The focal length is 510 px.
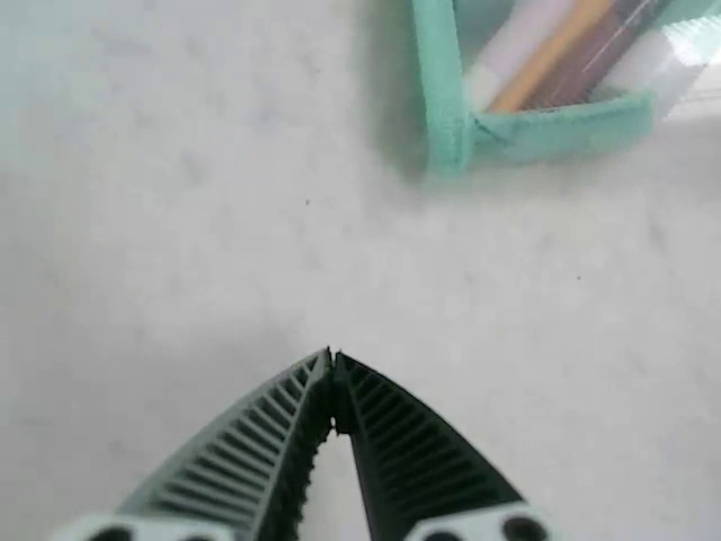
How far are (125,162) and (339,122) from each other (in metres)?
0.07

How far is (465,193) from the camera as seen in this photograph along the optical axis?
160 mm

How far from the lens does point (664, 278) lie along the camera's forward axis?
0.512 feet

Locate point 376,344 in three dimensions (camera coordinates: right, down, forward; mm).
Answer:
(5, 22, 154)

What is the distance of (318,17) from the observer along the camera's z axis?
17.3 cm

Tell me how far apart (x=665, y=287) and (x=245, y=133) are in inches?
5.50

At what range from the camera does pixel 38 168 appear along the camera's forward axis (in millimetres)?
165

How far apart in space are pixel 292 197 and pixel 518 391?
9.1 cm

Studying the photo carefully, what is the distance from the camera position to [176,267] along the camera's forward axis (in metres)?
0.16

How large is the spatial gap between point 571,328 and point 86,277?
0.15 meters

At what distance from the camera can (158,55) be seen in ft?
0.56

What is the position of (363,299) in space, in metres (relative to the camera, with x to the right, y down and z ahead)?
(0.001, 0.008, 0.156)

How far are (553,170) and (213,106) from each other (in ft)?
0.37

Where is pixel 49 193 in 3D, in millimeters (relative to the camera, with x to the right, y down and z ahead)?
(-100, -26, 164)

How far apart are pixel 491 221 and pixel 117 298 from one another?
0.12 meters

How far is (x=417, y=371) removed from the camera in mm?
153

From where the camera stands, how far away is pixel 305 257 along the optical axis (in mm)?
159

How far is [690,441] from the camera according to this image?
14.9cm
